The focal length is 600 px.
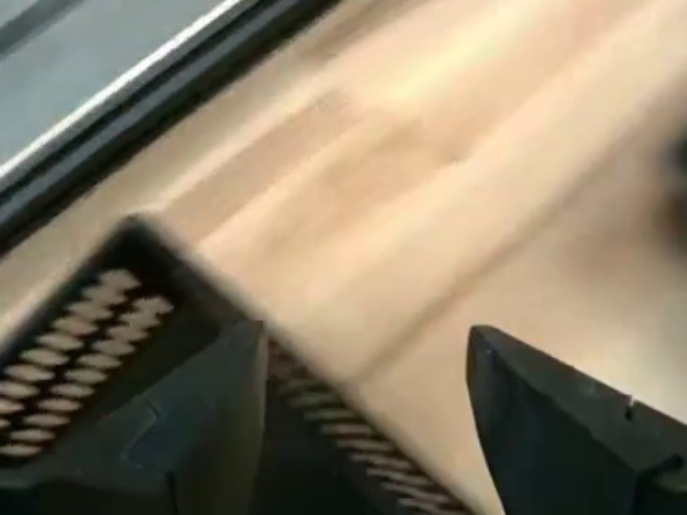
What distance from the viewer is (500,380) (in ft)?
0.301

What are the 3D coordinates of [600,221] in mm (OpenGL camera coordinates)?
(99, 14, -235)

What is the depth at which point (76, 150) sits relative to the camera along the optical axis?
0.247 meters

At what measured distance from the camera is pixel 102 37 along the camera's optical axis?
1220 mm

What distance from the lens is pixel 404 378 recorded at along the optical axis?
0.223 meters

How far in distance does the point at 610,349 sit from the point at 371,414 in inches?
3.49

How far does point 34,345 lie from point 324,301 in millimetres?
104

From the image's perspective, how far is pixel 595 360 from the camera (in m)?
0.219

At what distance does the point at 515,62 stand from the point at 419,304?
117 mm

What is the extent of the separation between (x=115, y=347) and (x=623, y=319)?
0.187 metres

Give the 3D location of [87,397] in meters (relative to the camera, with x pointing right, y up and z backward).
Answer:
(-0.097, -0.053, -0.224)

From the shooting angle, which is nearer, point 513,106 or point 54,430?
point 54,430

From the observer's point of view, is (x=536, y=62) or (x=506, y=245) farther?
(x=536, y=62)

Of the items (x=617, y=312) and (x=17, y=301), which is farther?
(x=17, y=301)

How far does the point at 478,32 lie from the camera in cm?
26.9

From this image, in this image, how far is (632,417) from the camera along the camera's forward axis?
0.236 feet

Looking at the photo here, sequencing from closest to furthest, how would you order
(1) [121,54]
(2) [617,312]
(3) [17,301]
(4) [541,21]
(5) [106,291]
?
(5) [106,291] < (2) [617,312] < (3) [17,301] < (4) [541,21] < (1) [121,54]

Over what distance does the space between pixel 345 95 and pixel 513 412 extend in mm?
202

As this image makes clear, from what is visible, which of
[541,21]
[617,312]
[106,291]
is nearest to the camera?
[106,291]

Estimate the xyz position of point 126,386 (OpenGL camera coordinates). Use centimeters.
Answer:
(-8.4, -5.0, -22.8)

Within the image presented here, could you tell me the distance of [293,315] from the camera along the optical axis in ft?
0.768

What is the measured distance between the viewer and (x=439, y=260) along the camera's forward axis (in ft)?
0.775

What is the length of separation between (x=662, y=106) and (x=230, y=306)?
193 millimetres
